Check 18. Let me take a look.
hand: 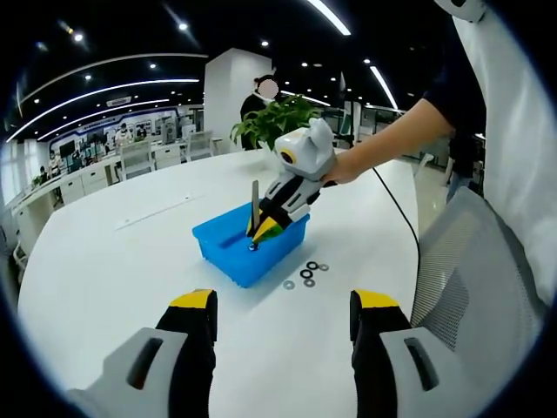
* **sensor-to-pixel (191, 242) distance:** 313 mm
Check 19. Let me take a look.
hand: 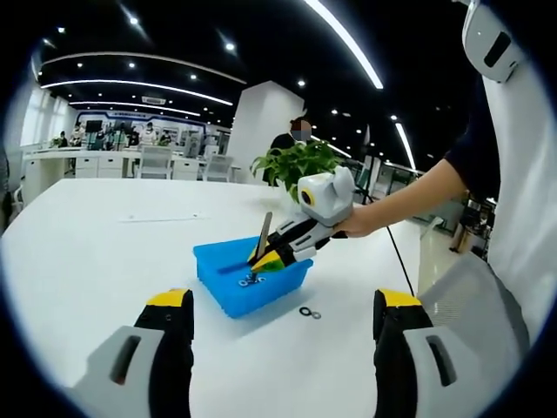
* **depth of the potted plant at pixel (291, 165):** 731 mm
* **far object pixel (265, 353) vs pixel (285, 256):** pixel (285, 256)
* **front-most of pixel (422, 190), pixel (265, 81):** pixel (422, 190)
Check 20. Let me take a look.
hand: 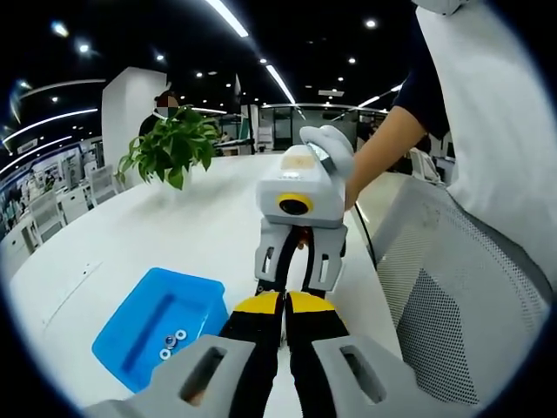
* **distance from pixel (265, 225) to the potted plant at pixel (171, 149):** 417 mm
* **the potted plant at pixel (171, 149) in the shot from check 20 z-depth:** 424 mm
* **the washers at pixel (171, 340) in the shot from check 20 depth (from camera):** 147 mm
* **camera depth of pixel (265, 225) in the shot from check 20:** 189 mm
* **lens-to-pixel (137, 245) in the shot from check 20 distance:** 333 mm
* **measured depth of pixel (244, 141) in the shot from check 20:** 1866 mm
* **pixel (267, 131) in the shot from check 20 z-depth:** 5311 mm
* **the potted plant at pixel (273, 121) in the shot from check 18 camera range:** 640 mm
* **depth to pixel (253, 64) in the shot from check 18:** 2787 mm
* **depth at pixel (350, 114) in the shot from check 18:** 1809 mm
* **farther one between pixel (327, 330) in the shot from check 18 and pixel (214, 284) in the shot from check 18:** pixel (214, 284) in the shot from check 18
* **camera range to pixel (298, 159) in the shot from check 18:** 244 mm
